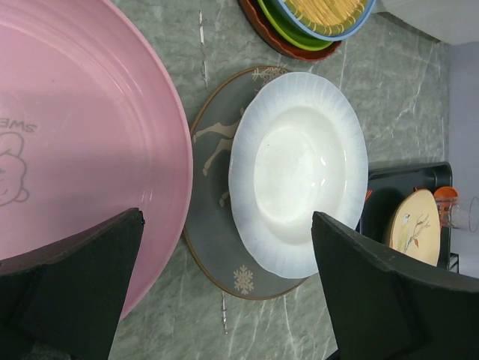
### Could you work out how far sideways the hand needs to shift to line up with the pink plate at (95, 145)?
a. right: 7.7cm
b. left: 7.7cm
b. left: 7.7cm

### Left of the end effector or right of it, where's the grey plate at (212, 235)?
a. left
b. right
a. left

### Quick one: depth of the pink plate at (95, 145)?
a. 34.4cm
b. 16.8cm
b. 16.8cm

